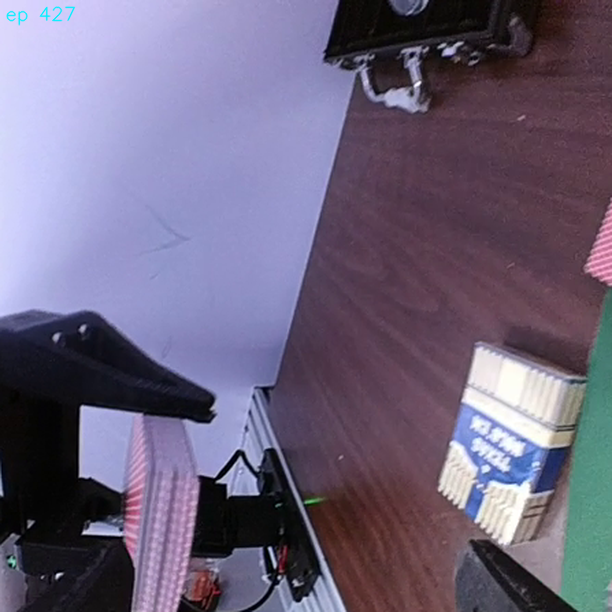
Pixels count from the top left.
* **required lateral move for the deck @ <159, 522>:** left
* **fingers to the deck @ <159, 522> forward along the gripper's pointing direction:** 0.028 meters
